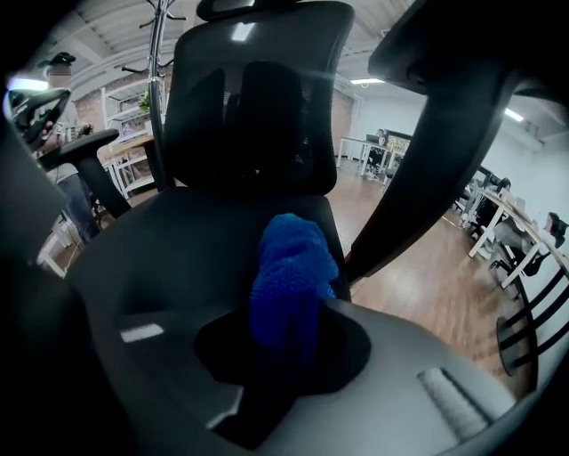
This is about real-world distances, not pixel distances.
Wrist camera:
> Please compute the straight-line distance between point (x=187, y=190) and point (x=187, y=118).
0.191 metres.
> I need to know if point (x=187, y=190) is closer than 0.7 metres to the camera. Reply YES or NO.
YES.
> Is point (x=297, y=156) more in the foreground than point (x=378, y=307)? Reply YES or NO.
YES.
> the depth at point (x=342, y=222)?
1.244 metres.
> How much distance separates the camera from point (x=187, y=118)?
0.227 metres.
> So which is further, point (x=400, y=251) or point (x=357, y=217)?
Point (x=357, y=217).
